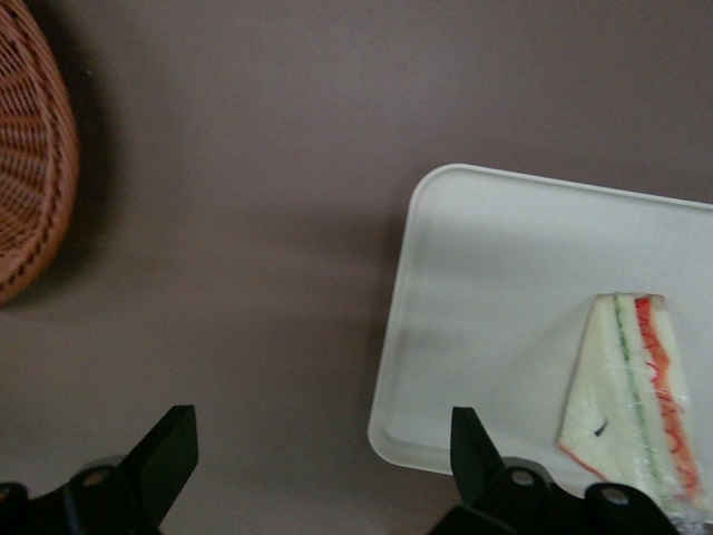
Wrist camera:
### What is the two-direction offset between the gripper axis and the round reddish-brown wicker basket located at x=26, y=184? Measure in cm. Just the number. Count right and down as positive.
-25.0, -9.2

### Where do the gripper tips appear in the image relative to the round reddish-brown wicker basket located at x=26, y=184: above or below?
below

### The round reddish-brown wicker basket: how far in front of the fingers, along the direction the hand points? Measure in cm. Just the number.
19.5

